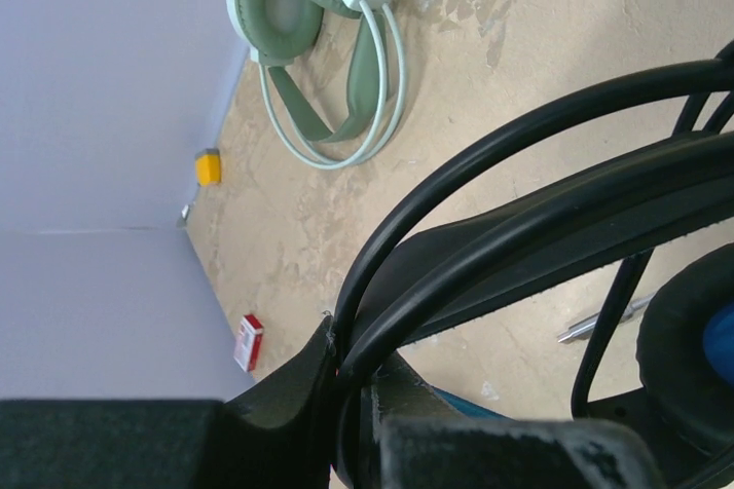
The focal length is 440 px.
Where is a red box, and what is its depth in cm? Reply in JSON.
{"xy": [249, 342], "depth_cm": 62.6}
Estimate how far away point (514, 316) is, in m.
0.352
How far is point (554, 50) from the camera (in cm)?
31.3
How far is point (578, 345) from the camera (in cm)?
31.7
